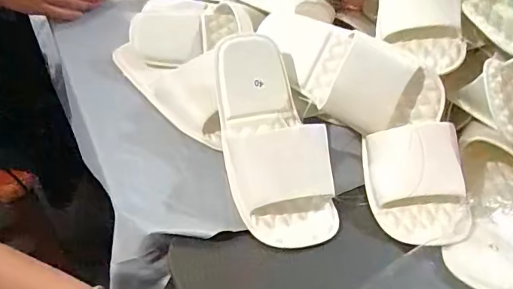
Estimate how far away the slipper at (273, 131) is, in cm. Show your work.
Edge pixels: (259, 35), (289, 249)
Physical size parallel to the image plane ≈ 22.6 cm
Size in the image = √((289 − 259)² + (249 − 35)²) = 216 px
Focal length ≈ 450 px
Distance from the camera = focal length × physical size / size in the image = 450 × 22.6 / 216 = 47.1 cm
